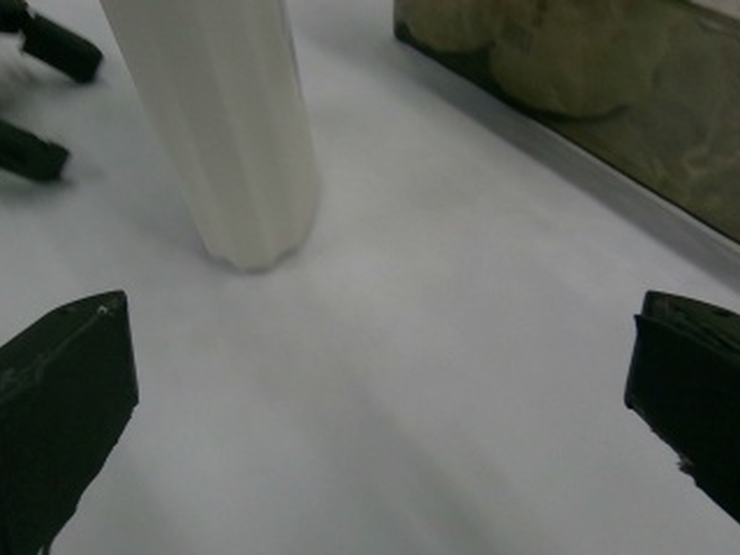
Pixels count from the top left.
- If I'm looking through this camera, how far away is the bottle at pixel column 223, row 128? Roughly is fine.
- Approx. 0.16 m.
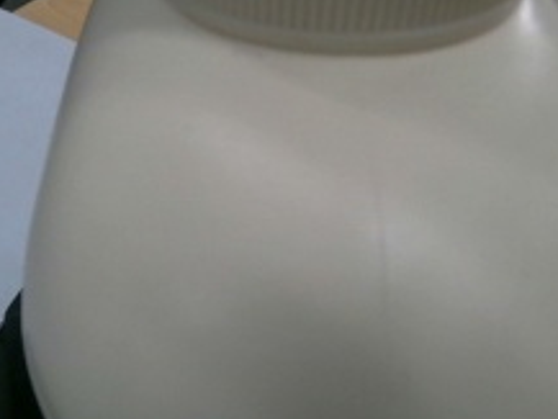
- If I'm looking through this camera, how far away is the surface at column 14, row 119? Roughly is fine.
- Approx. 0.31 m.
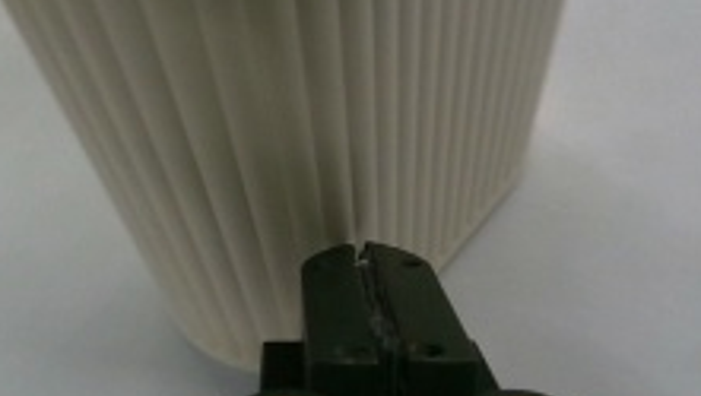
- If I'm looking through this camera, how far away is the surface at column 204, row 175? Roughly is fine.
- Approx. 0.10 m.
